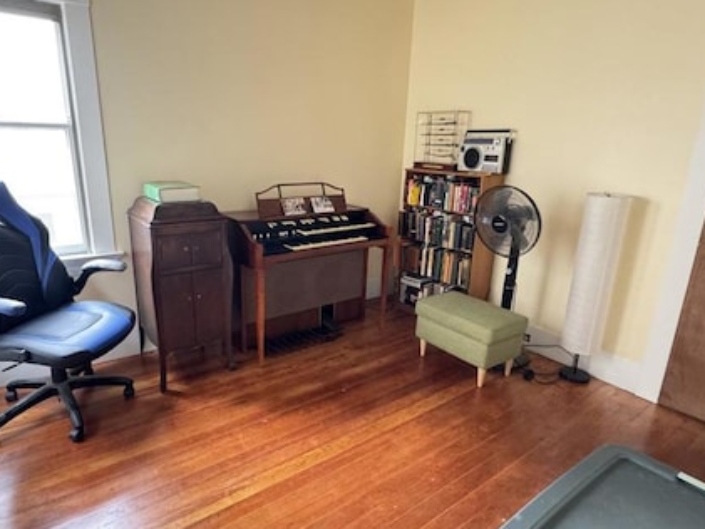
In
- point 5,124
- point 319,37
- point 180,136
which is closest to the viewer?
point 5,124

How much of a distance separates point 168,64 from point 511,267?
2.51 meters

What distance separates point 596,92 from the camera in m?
2.77

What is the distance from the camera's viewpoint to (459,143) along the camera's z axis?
139 inches

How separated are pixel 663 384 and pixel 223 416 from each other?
8.16 feet

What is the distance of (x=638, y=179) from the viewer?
2657 mm

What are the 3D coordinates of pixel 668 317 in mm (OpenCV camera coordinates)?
(1762, 297, 2619)

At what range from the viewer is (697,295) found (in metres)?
2.51

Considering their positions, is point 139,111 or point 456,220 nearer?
point 139,111

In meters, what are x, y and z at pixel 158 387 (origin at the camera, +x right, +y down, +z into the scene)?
(-1.13, 0.71, 2.50)

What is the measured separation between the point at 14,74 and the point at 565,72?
319 cm

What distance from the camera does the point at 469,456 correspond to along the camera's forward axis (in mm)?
2126

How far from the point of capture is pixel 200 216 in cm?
242

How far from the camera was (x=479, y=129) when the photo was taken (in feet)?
11.1

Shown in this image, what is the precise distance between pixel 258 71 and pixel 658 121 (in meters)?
2.41

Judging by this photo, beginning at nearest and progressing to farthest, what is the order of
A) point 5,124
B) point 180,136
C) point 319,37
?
point 5,124
point 180,136
point 319,37

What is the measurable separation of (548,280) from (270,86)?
2.36m

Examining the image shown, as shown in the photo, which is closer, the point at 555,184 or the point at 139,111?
the point at 139,111

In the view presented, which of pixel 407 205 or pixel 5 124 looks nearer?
pixel 5 124

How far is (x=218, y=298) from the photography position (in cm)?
260

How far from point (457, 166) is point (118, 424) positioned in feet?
9.26

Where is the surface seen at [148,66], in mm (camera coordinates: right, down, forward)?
(-1214, -1171, 2557)

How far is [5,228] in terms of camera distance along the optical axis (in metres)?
2.15
